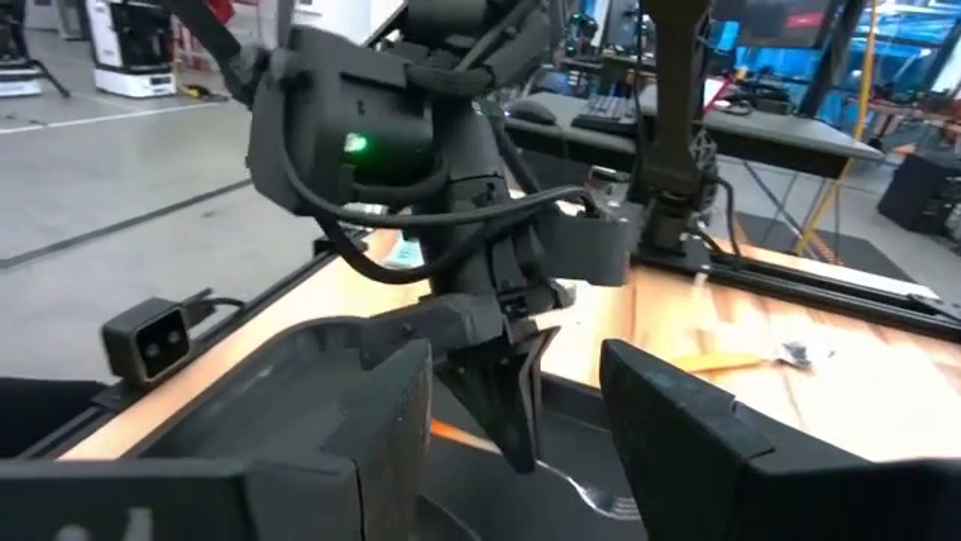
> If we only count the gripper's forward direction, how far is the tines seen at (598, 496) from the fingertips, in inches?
approximately 6 inches
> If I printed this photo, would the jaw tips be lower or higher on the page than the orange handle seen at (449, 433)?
higher
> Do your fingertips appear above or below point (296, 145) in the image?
below
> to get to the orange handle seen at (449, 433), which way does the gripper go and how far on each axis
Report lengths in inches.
1 inch left, 7 inches down, 7 inches forward
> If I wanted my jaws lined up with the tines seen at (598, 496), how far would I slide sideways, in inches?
3 inches right
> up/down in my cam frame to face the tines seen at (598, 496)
down
